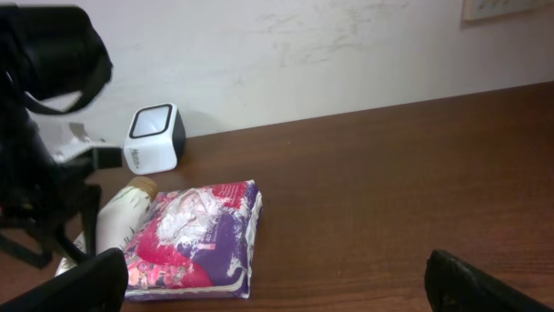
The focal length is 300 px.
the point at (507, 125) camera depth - 18.3 in
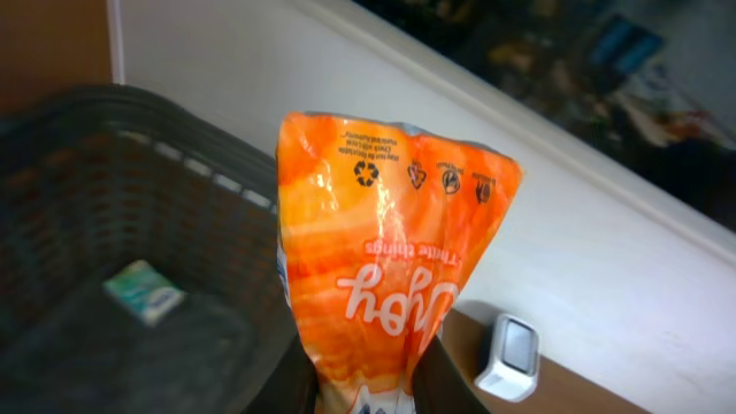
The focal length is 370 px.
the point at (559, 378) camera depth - 29.9 in
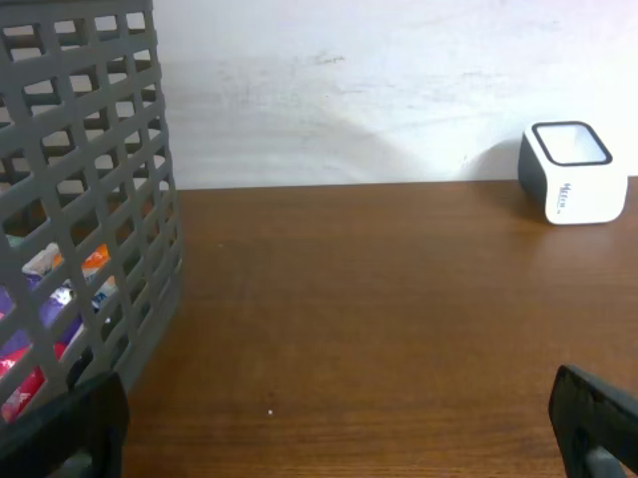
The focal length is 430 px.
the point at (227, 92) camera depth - 22.8 in
